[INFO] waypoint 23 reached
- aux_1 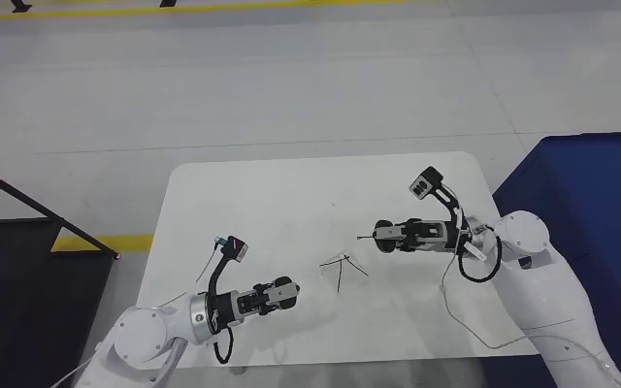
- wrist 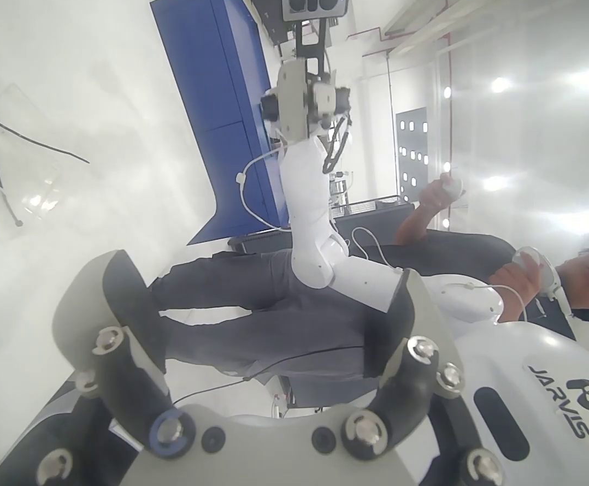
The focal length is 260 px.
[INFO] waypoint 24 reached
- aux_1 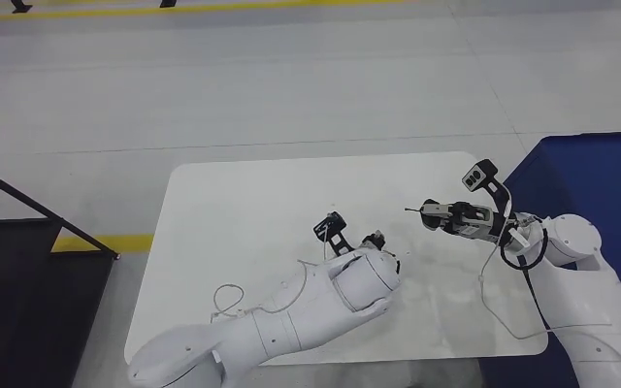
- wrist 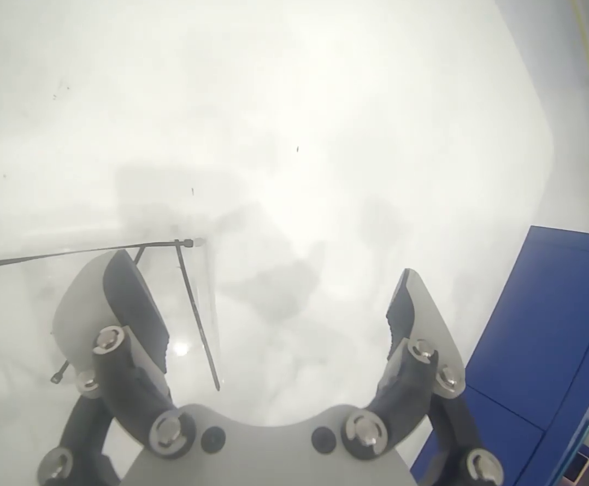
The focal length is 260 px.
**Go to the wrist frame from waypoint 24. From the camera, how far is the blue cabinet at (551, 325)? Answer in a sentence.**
I'd estimate 0.40 meters.

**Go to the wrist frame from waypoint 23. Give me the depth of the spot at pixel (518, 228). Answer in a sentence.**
It's roughly 4.33 meters from the lens.

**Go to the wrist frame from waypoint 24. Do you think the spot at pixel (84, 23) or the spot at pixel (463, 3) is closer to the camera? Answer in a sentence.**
It looks like the spot at pixel (84, 23) is nearer.

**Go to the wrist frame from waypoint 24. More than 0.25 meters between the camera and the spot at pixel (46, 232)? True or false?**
False

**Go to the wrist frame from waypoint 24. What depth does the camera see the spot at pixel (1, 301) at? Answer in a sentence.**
The depth is 0.11 meters.

